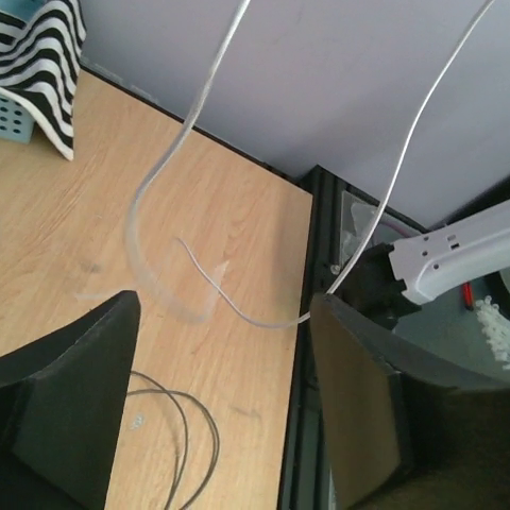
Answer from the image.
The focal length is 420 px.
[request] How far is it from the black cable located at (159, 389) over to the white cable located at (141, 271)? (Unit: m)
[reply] 0.139
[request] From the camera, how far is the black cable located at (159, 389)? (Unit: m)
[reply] 0.432
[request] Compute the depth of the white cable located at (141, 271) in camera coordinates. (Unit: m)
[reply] 0.494
